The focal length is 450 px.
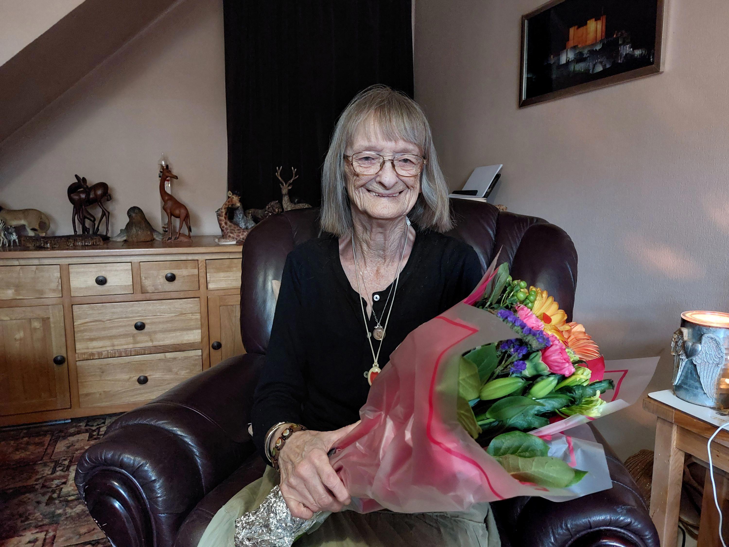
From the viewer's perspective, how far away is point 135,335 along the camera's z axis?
2.27m

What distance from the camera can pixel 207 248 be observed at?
7.57ft

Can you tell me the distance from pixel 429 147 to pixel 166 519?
39.5 inches

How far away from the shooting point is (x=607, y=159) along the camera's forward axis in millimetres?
1673

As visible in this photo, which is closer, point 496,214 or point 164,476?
point 164,476

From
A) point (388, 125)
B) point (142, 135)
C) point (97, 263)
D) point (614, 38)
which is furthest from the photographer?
point (142, 135)

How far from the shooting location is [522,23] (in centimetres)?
202

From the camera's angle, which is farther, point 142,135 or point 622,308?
point 142,135

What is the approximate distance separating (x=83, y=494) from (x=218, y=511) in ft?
0.92

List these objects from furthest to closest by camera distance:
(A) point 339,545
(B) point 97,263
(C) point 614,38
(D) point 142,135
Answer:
(D) point 142,135 → (B) point 97,263 → (C) point 614,38 → (A) point 339,545

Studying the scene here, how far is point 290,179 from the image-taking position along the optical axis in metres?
2.85

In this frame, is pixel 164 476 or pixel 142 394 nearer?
pixel 164 476

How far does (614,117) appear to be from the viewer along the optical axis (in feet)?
5.36

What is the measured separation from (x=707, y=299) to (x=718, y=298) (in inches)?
1.2

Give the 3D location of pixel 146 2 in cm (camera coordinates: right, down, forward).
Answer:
(-113, -140, 235)

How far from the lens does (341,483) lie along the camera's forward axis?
25.7 inches

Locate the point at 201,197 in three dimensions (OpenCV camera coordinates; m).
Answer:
(-1.02, -0.47, 2.83)

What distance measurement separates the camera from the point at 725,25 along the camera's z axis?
1275 mm

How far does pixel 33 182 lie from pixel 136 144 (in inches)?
22.4

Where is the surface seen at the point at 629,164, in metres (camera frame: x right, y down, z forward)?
(0.93, -0.38, 1.58)

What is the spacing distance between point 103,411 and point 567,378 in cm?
240

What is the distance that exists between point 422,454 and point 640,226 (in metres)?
1.42

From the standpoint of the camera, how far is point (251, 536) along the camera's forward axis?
30.2 inches
